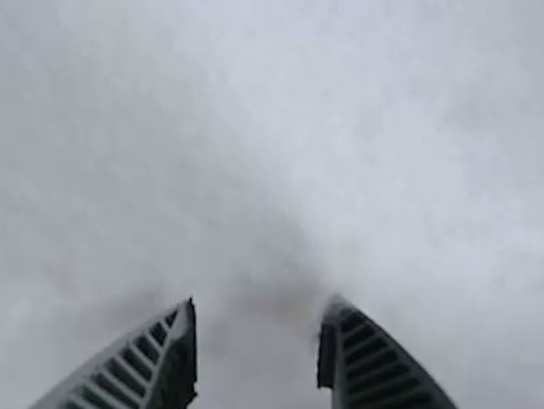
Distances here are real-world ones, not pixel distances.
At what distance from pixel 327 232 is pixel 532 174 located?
4.0 centimetres

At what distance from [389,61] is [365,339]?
0.162ft

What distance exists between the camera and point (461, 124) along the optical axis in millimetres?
116

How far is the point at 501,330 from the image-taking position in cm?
12.8

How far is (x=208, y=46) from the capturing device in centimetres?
10.7

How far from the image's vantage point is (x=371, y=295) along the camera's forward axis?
12.3cm

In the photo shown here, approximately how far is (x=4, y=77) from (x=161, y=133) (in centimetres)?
2.9

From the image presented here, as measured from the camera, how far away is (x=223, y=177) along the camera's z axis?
11.4 cm

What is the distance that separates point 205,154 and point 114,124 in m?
0.018

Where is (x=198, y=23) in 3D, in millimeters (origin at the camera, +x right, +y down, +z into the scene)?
(-13, -32, 106)

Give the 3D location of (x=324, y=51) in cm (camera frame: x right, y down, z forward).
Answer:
(0.9, -2.7, 11.0)

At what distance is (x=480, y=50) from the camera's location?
0.372ft

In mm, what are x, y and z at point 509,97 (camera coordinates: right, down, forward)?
(43, -20, 116)

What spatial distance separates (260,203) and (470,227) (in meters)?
0.041

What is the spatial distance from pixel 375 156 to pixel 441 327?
3.8 cm

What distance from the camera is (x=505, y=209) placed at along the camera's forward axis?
0.122 m

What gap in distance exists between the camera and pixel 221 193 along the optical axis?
0.375ft

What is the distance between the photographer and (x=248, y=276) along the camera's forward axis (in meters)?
0.119
